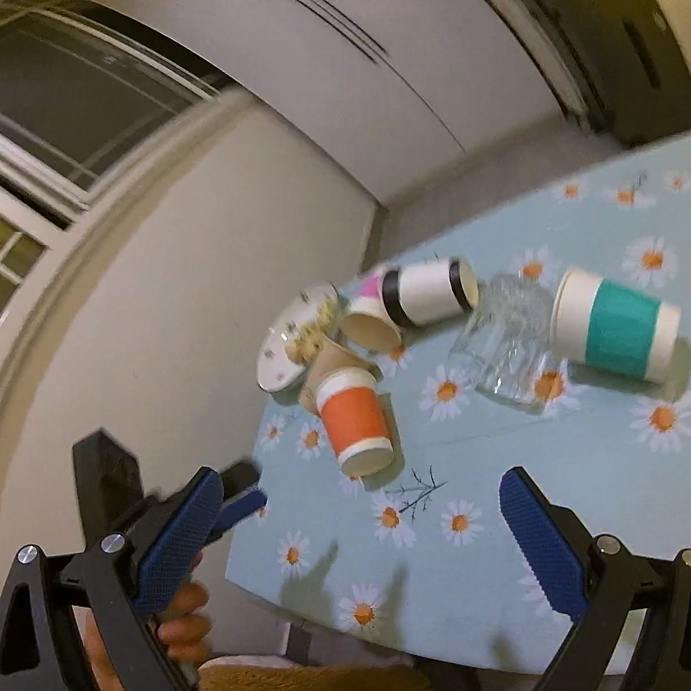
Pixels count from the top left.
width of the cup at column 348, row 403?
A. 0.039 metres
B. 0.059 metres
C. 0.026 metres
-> B
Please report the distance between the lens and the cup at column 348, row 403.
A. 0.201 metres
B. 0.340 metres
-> B
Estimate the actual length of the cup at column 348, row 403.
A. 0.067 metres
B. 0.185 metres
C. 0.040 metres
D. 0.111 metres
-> D
